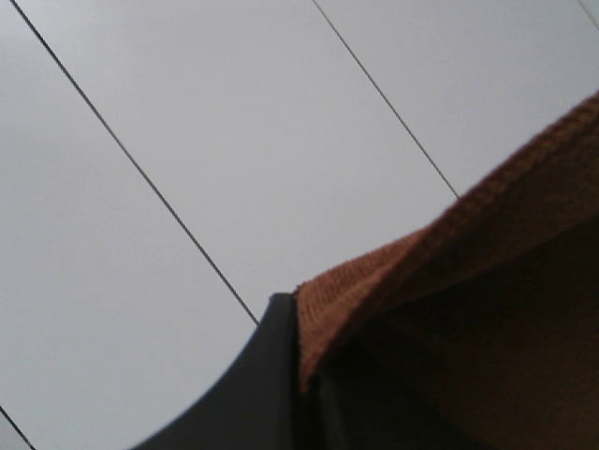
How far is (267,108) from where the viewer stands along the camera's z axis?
2.235 feet

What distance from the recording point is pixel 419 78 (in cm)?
71.2

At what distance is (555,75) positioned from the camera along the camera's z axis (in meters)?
0.733

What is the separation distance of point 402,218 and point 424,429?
0.654 meters

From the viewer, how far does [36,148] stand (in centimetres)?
64.0

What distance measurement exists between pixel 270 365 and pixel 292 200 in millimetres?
598

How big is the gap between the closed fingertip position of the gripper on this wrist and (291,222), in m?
0.557

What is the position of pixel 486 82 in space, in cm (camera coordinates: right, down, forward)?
(29.2, -19.0, 72.2)

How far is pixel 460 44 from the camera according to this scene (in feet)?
2.364

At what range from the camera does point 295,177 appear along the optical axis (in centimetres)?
68.1

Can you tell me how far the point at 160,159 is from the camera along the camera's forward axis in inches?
25.91

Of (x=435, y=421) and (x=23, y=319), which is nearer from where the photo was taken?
(x=435, y=421)

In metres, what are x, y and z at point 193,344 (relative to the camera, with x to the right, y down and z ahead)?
(-0.146, 0.195, 0.649)

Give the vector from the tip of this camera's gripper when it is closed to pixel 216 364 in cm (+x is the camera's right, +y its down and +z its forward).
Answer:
(-11.4, 19.2, 53.1)

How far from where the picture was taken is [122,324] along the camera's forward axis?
0.638 m

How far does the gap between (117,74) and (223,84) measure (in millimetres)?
148

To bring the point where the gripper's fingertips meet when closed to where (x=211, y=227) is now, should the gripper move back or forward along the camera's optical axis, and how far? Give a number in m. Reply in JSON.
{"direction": "forward", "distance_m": 0.542}

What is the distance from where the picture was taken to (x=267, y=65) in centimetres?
68.5

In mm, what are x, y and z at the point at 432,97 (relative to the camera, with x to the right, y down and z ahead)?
(208, -164, 713)

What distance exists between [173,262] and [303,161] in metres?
0.236

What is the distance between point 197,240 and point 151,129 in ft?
0.560

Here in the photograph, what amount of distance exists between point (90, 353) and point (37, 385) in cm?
8.0

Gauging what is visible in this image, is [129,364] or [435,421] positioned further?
[129,364]

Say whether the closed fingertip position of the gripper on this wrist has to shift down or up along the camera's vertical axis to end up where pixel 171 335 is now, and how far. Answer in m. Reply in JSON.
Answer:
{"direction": "down", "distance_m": 0.150}
